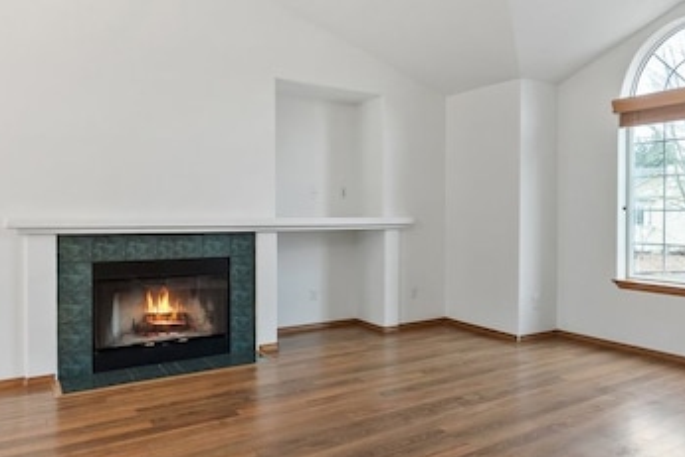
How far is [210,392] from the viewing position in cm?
385

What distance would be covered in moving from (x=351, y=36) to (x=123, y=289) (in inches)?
108

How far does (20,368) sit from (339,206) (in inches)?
112

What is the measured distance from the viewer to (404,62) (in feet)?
17.3

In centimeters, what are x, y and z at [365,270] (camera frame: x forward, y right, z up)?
(576, 26, -41)

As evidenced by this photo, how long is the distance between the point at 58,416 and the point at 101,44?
2.46 m

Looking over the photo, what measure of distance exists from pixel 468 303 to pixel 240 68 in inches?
117

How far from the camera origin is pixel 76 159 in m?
4.28

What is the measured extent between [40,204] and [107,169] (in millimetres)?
465

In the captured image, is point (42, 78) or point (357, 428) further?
point (42, 78)

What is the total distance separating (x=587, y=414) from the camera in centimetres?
308

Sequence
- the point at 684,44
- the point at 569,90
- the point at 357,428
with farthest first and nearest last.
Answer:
1. the point at 569,90
2. the point at 684,44
3. the point at 357,428

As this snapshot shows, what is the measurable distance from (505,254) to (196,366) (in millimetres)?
2700

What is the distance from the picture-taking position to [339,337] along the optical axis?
5.34m

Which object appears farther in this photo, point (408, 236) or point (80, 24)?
point (408, 236)

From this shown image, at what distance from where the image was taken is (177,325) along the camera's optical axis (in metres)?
4.72

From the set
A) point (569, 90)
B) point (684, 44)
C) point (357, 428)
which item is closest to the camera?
point (357, 428)

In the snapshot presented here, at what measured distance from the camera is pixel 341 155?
5800 mm

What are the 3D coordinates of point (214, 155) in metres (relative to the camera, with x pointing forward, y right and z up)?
(4.68, -0.95, 0.58)

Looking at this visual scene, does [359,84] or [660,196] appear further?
[359,84]

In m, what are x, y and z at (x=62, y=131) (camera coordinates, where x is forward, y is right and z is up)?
(4.24, -1.84, 0.66)

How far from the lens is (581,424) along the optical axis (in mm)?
2941

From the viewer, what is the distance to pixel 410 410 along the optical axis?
3297 mm
